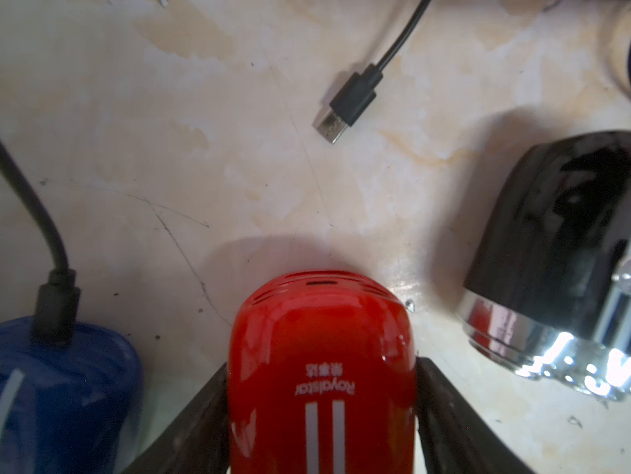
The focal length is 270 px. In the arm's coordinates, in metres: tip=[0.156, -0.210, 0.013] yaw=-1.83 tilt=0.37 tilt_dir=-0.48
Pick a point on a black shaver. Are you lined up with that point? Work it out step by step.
Black shaver: pixel (574, 264)
Where the gripper would land: (323, 379)
Error right in the picture ≈ 0.064 m
Error up in the picture ≈ 0.044 m
Picture right, in the arm's axes = (cos(yaw), sin(yaw)) = (cos(-1.83), sin(-1.83)) = (-0.256, -0.967)
Picture up, in the arm's axes = (-sin(yaw), cos(yaw)) = (0.967, -0.256)
Move = error right × picture right + error up × picture up = 0.064 × (-0.256, -0.967) + 0.044 × (0.967, -0.256) = (0.026, -0.073) m
Target = tip + move = (0.156, -0.210) + (0.026, -0.073) = (0.182, -0.283) m
Distance to move = √(0.026² + (-0.073)²) = 0.077 m
Lined up (within 0.02 m)? 0.077 ≥ 0.02, so no
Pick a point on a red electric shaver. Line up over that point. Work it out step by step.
Red electric shaver: pixel (323, 349)
Where the gripper would land: (323, 379)
Error right in the picture ≈ -0.002 m
Error up in the picture ≈ 0.024 m
Picture right, in the arm's axes = (cos(yaw), sin(yaw)) = (cos(-1.83), sin(-1.83)) = (-0.256, -0.967)
Picture up, in the arm's axes = (-sin(yaw), cos(yaw)) = (0.967, -0.256)
Move = error right × picture right + error up × picture up = -0.002 × (-0.256, -0.967) + 0.024 × (0.967, -0.256) = (0.024, -0.004) m
Target = tip + move = (0.156, -0.210) + (0.024, -0.004) = (0.180, -0.214) m
Distance to move = √(0.024² + (-0.004)²) = 0.024 m
Lined up already (within 0.02 m)? 0.024 ≥ 0.02, so no
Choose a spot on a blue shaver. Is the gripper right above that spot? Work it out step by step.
Blue shaver: pixel (34, 391)
Where the gripper would land: (323, 379)
Error right in the picture ≈ -0.074 m
Error up in the picture ≈ 0.015 m, ignoring height (the point only appears below the landing spot because of the viewpoint)
Picture right, in the arm's axes = (cos(yaw), sin(yaw)) = (cos(-1.83), sin(-1.83)) = (-0.256, -0.967)
Picture up, in the arm's axes = (-sin(yaw), cos(yaw)) = (0.967, -0.256)
Move = error right × picture right + error up × picture up = -0.074 × (-0.256, -0.967) + 0.015 × (0.967, -0.256) = (0.033, 0.068) m
Target = tip + move = (0.156, -0.210) + (0.033, 0.068) = (0.189, -0.142) m
Distance to move = √(0.033² + 0.068²) = 0.076 m
Lined up (within 0.02 m)? 0.076 ≥ 0.02, so no
